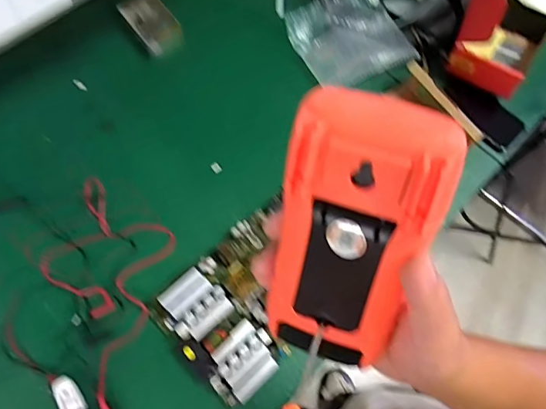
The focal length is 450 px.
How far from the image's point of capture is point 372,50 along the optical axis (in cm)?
83.6

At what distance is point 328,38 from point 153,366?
0.649 meters

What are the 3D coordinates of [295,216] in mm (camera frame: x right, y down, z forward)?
(12, 6, 243)

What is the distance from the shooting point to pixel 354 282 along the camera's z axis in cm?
24.7

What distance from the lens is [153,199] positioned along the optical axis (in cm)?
73.5

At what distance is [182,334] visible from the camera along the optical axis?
25.95 inches

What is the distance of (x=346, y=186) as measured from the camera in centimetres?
21.9

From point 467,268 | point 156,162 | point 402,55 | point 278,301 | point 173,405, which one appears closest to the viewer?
point 278,301

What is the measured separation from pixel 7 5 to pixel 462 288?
5.121ft

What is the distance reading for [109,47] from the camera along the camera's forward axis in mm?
839

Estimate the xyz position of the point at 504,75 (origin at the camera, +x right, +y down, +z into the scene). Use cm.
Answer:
(40.6, -22.6, 78.2)

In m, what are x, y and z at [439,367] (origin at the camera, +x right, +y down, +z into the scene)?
(0.093, 0.091, 0.252)

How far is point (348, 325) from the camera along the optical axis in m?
0.263

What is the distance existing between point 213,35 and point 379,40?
0.316m

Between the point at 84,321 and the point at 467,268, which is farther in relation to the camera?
the point at 467,268

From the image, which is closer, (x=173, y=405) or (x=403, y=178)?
(x=403, y=178)

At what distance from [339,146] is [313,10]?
75.7 centimetres

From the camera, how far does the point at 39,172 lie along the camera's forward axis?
2.470 ft

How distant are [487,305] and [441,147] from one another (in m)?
1.547

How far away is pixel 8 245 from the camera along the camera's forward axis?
697 mm

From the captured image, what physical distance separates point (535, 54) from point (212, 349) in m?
0.826

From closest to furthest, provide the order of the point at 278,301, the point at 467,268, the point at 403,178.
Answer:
1. the point at 403,178
2. the point at 278,301
3. the point at 467,268

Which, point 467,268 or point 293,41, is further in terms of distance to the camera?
point 467,268
